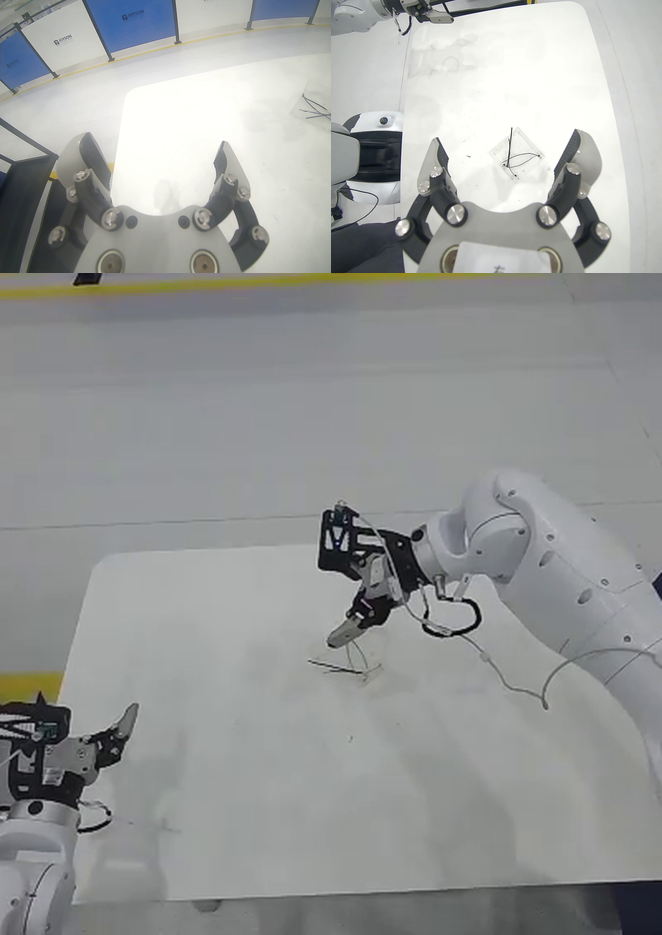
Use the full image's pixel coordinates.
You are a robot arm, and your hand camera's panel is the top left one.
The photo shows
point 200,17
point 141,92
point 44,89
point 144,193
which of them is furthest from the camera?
point 44,89

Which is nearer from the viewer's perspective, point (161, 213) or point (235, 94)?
point (161, 213)

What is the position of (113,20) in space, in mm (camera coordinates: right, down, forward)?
(-864, -2133, 2144)

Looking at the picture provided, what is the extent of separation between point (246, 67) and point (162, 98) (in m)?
0.304

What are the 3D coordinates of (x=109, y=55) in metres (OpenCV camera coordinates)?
(-1.113, -1.756, 2.627)

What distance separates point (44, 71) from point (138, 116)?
3836 mm

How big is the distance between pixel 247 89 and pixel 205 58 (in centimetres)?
198.8

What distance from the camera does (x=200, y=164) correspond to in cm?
25.3

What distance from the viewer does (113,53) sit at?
2622mm

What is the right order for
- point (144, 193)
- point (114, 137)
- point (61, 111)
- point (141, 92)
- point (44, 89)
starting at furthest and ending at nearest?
point (44, 89), point (61, 111), point (114, 137), point (141, 92), point (144, 193)

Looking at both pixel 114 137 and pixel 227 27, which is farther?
pixel 227 27

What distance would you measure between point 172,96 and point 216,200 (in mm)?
365

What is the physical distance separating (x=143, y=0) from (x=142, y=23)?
343 mm

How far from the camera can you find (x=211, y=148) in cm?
26.6

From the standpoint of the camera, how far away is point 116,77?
86.11 inches

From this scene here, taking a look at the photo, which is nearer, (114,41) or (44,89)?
(114,41)

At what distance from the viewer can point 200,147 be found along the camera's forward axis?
274 mm

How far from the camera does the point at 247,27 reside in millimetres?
2296

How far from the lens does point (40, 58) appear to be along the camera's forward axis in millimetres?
2472

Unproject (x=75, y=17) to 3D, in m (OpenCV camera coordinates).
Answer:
(-1.530, -2.127, 2.014)

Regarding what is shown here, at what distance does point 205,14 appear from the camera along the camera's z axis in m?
2.154

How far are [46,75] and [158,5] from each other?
116.94 inches

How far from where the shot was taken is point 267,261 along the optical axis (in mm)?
147
